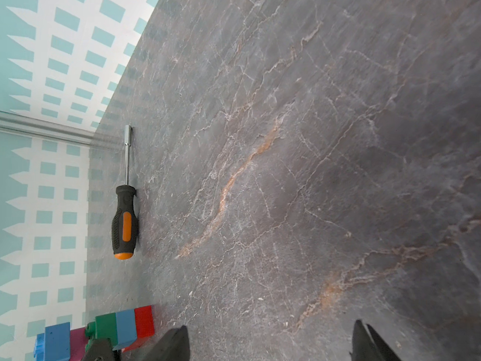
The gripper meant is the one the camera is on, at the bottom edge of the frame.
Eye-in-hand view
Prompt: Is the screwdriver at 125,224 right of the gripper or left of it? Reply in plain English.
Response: The screwdriver at 125,224? left.

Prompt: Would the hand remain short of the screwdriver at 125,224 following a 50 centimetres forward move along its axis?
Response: no

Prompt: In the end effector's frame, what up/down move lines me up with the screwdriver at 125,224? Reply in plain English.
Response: It's 8.3 centimetres down.

